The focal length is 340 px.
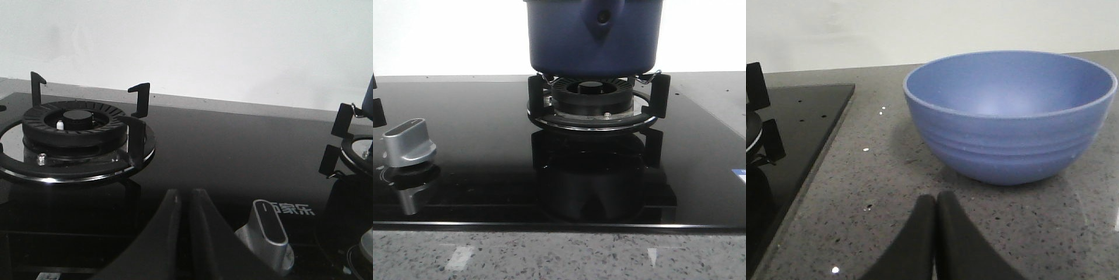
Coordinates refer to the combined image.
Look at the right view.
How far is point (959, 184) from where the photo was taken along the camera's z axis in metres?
0.264

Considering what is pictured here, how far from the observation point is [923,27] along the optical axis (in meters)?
0.555

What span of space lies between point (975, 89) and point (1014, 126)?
0.143 m

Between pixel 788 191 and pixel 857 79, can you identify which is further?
pixel 857 79

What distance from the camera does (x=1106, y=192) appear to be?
0.245m

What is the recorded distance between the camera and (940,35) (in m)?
0.562

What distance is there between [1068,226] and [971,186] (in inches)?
2.87

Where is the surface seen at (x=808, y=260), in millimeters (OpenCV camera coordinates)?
(-72, 70, 208)

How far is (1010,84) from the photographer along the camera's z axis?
322 millimetres

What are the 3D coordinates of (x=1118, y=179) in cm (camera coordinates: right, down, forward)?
(13.8, 2.9, 25.7)

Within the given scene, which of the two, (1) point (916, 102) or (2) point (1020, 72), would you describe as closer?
(1) point (916, 102)

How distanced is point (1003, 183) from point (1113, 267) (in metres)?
0.078

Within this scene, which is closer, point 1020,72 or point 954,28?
point 1020,72

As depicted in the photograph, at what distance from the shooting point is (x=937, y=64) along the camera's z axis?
0.303 meters

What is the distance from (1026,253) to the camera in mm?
202

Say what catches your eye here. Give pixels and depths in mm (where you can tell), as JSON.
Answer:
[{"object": "speckled stone counter", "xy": [887, 196], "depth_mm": 257}, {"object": "lighter blue bowl", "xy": [1010, 114]}]

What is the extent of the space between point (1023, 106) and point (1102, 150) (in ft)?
0.249

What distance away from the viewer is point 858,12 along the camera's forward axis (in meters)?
0.541
